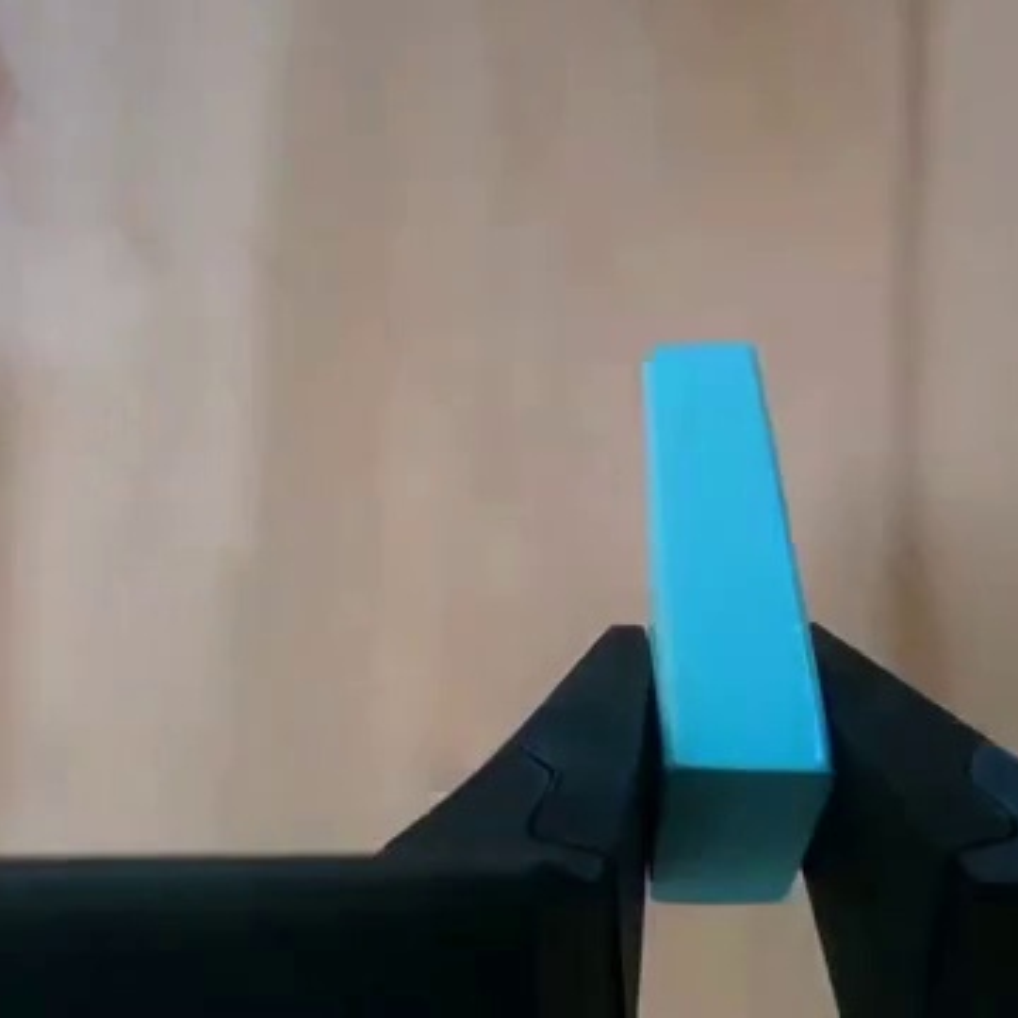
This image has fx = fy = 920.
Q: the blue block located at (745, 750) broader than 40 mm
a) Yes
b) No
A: b
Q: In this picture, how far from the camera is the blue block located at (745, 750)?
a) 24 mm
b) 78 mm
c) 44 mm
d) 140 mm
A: b
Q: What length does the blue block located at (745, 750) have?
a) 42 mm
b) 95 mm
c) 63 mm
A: c
